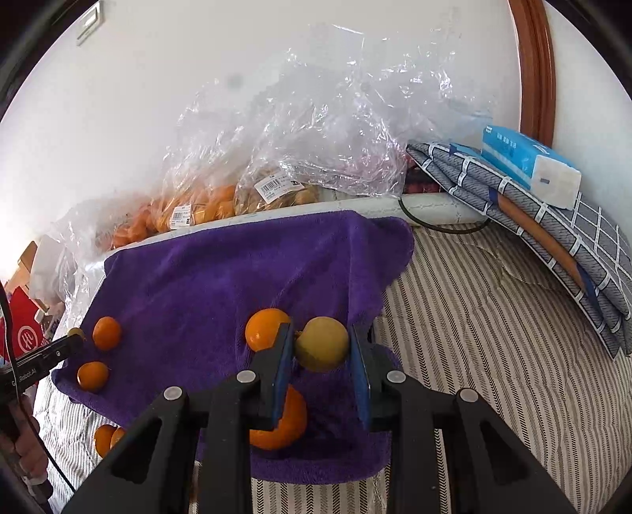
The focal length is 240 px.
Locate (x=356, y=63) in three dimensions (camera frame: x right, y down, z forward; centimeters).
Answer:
(3.5, -19.9, 17.3)

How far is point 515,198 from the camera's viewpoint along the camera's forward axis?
154mm

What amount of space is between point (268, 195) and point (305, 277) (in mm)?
129

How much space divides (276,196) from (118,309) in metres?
0.25

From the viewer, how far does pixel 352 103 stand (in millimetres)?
209

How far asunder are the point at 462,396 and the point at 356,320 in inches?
3.54

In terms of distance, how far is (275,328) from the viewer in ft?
0.51

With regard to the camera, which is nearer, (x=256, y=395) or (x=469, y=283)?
(x=256, y=395)

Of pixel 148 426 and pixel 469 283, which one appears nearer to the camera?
pixel 148 426

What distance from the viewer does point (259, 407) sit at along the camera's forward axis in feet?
0.22

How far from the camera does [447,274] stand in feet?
0.65

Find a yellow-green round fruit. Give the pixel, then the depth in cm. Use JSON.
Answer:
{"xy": [322, 344], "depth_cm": 10.9}

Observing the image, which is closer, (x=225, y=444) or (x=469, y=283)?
(x=225, y=444)

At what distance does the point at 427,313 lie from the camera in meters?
0.18

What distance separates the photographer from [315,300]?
19.3 cm

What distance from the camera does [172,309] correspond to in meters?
0.22

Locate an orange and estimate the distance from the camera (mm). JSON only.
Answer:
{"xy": [265, 328], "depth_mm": 155}

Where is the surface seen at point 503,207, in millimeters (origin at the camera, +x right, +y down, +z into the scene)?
(167, -56, 171)

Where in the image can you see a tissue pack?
(529, 166)

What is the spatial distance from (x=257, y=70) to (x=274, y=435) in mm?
412
